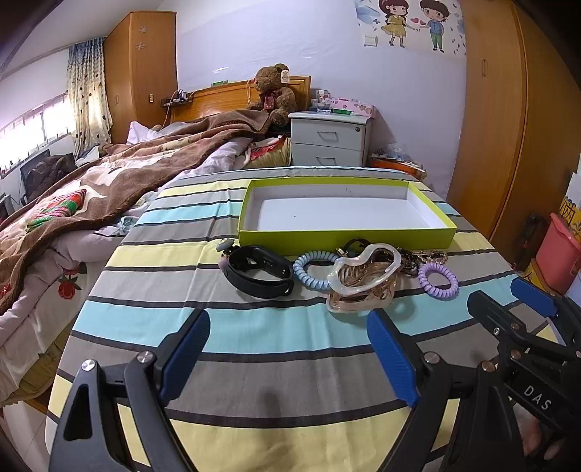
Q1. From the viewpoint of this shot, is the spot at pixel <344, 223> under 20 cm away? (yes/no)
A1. No

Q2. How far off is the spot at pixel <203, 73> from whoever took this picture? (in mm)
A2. 1491 mm

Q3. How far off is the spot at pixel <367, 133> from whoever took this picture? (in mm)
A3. 1042 mm

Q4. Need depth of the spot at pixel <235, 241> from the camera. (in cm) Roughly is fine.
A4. 27 cm

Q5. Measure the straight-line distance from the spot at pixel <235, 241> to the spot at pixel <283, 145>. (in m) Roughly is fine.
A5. 1.01 m

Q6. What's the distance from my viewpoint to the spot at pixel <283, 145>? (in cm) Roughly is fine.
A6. 111 cm

